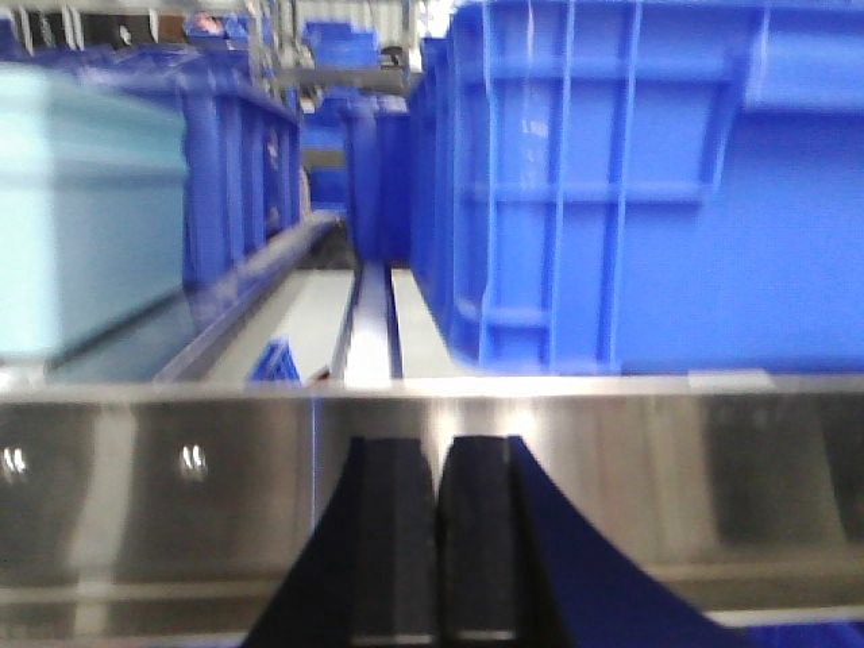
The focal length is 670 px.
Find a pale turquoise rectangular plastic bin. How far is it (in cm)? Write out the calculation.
Location: (91, 161)
Endpoints: (93, 91), (93, 335)
Span in pixels = 335 - 91 = 244 px
Physical span ≈ 12.6 cm
Depth = focal length * physical span / span in pixels = 670 * 12.6 / 244 = 34.6 cm
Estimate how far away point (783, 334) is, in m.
0.318
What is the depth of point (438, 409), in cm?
25.1
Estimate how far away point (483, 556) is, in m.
0.084
